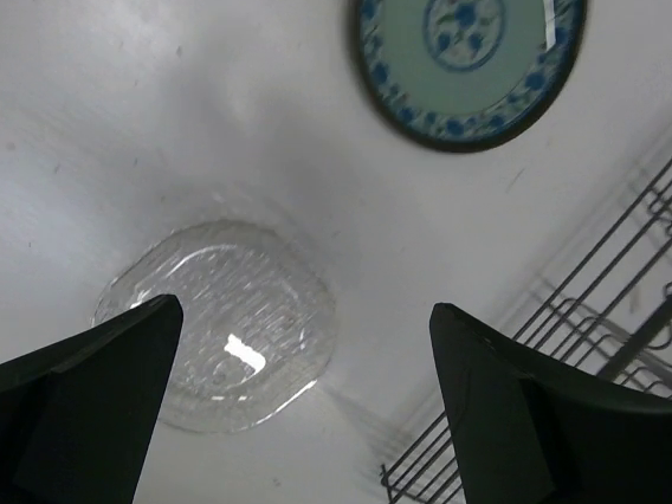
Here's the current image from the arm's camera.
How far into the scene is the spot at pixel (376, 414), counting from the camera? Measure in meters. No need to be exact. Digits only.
0.37
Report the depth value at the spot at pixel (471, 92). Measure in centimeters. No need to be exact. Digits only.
29
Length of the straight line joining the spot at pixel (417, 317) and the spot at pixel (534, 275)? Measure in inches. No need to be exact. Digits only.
4
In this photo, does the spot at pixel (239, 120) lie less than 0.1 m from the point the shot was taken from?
No
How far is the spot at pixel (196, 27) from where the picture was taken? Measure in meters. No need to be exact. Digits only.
0.24
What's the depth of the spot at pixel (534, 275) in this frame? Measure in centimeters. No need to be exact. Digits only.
36
